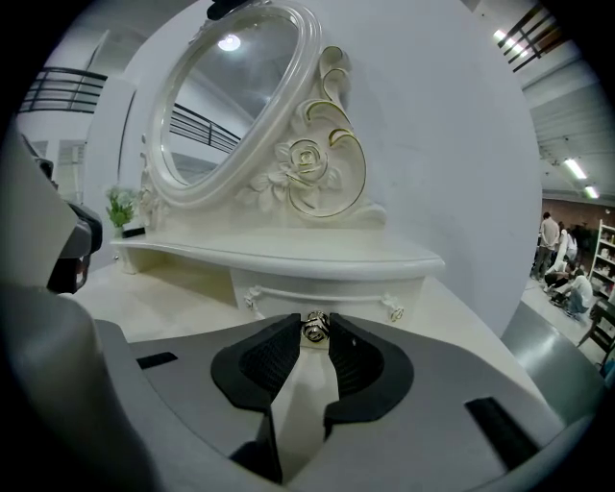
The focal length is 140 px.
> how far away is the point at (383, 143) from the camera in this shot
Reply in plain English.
In this image, the depth of the point at (383, 143) is roughly 171 millimetres.
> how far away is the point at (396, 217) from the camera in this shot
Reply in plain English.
In this image, the depth of the point at (396, 217) is roughly 195 millimetres.
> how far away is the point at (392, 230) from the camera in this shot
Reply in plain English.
In this image, the depth of the point at (392, 230) is roughly 200 millimetres.
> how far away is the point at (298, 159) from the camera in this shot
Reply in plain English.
In this image, the depth of the point at (298, 159) is roughly 178 millimetres.
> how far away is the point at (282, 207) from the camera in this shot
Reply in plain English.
In this image, the depth of the point at (282, 207) is roughly 216 millimetres.
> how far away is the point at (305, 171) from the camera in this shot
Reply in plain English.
In this image, the depth of the point at (305, 171) is roughly 177 millimetres.
